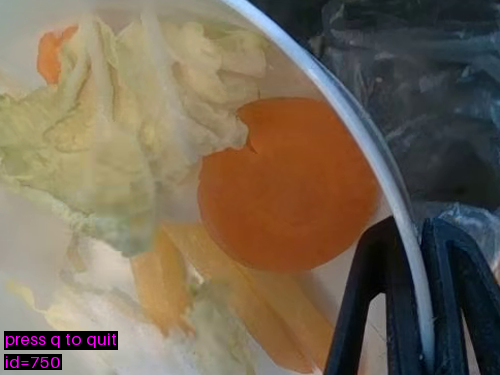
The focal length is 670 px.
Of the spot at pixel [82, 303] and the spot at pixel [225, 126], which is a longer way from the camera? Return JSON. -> {"value": "spot at pixel [82, 303]"}
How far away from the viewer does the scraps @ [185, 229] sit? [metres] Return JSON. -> {"value_m": 0.167}
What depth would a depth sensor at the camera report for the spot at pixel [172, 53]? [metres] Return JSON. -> {"value_m": 0.148}
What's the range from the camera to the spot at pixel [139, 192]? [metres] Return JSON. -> {"value_m": 0.166}
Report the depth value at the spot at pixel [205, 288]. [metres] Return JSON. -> {"value_m": 0.168}
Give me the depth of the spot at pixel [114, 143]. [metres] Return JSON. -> {"value_m": 0.163}
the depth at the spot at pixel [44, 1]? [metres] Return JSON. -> {"value_m": 0.142}
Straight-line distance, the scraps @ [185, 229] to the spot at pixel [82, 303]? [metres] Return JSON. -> {"value_m": 0.035}
